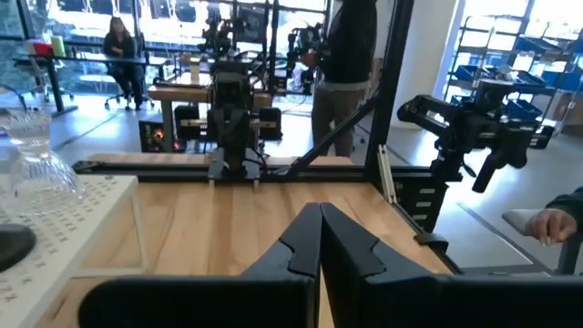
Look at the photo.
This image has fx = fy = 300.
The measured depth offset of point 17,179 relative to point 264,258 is twenty-three centimetres.
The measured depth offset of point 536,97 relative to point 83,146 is one hundred forty-eight centimetres.
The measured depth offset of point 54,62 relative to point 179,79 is one hundred fifty-three centimetres.
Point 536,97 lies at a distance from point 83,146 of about six hundred four centimetres.
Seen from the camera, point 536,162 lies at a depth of three hundred seventy-one centimetres.
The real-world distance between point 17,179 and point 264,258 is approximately thirty-five centimetres.
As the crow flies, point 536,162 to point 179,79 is four hundred twenty-five centimetres.
